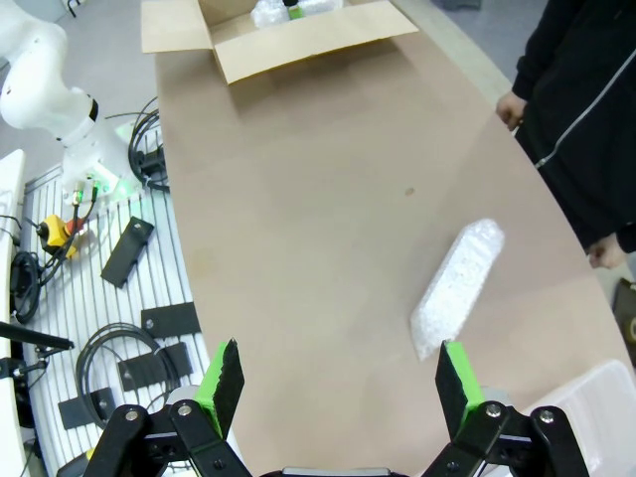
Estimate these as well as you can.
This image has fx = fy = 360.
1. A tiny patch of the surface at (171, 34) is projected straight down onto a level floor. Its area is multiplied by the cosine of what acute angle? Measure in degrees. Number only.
28
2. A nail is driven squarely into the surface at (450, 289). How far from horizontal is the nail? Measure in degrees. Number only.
88
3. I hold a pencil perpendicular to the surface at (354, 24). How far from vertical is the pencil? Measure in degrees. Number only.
0
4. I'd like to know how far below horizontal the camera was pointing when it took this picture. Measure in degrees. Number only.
67
